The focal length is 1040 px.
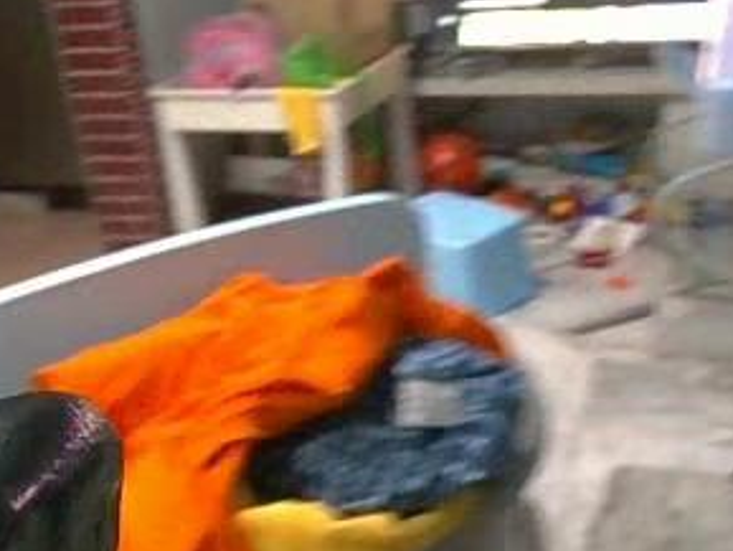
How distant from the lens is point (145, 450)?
517mm

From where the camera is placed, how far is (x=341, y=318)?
0.587 metres

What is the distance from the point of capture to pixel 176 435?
0.518 meters

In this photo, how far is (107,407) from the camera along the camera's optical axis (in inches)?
22.80

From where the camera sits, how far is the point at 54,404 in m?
0.096

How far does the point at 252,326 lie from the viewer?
62.6cm

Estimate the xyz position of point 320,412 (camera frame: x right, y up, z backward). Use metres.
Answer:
(-0.025, -0.074, -0.559)

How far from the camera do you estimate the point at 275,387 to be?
1.770ft

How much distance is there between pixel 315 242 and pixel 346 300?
251mm

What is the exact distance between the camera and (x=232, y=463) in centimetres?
49.4

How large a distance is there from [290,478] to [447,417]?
89 millimetres

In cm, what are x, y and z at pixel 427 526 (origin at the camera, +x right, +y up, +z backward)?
(2.9, -12.0, -48.8)

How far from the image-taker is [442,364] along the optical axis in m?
0.572

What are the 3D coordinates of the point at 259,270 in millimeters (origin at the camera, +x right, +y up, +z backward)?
(-83, 3, -823)
